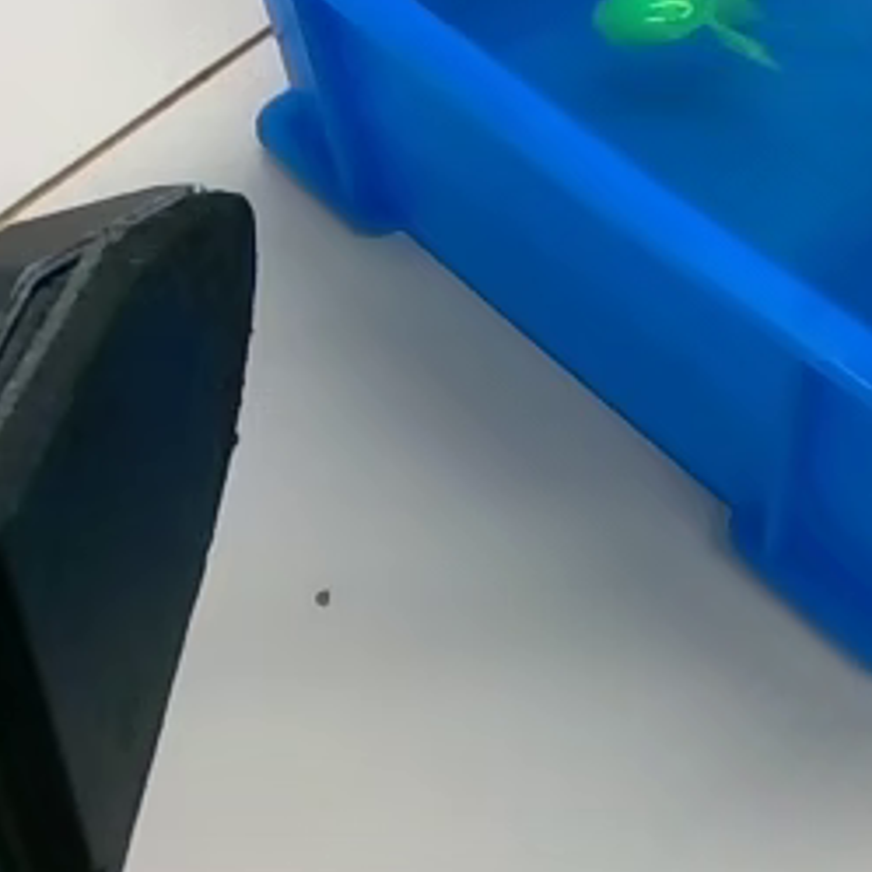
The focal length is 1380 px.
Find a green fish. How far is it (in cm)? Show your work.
Location: (660, 8)
Endpoints: (625, 48), (759, 7)
Apparent span = √((759 - 625)² + (48 - 7)²) = 140 px
Physical span ≈ 3.1 cm
Distance from the camera = focal length · physical span / apparent span = 1380 · 3.1 / 140 = 30.6 cm
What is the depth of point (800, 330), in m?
0.178
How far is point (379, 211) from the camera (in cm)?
26.9
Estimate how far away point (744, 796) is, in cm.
21.1
